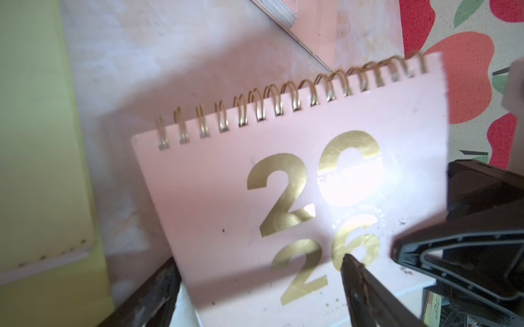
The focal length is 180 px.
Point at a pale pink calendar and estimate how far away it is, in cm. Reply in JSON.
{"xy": [290, 181], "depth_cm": 8.2}
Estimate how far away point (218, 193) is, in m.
0.076
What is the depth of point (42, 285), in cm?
6.3
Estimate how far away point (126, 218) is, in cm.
8.4
